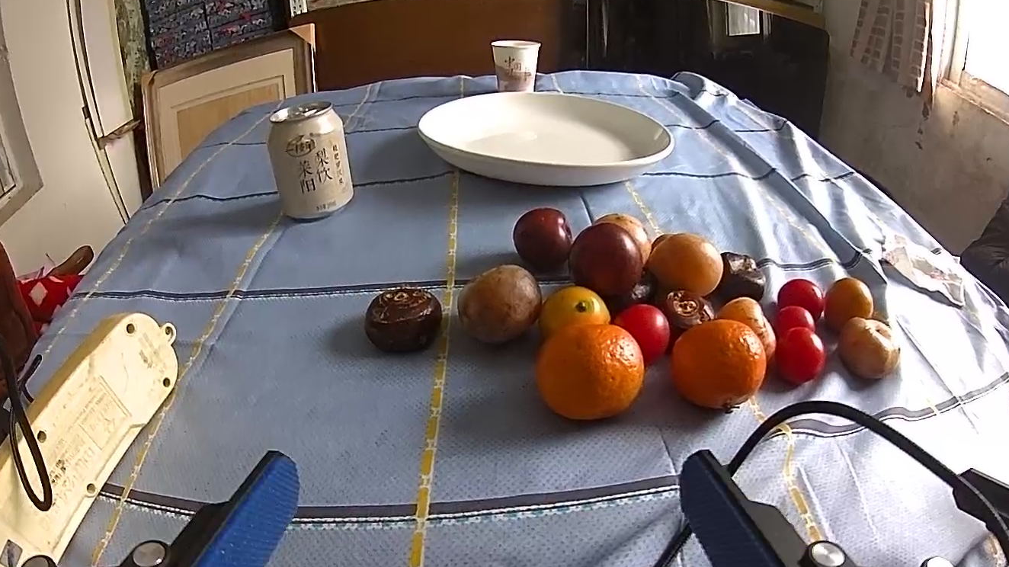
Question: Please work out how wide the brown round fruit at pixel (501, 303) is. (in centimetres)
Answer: 4 cm.

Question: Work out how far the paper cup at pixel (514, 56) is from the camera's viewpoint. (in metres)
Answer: 0.60 m.

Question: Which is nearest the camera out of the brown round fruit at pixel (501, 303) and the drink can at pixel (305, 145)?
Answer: The brown round fruit.

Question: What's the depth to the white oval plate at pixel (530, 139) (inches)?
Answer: 19 in.

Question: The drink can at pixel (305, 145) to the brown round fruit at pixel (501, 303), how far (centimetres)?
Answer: 22 cm.

